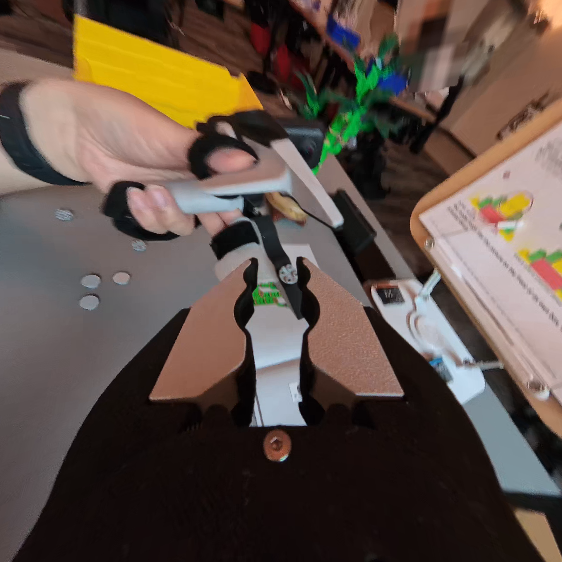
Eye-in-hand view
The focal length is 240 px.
From the lens, the instruction sheet at (501, 258) is about 11in away.
Seen from the camera, the spot at (368, 203) lies at a depth of 90in.
The round metal fitting at (287, 273) and the spot at (389, 125) differ in depth, and the closer of them is the round metal fitting at (287, 273).
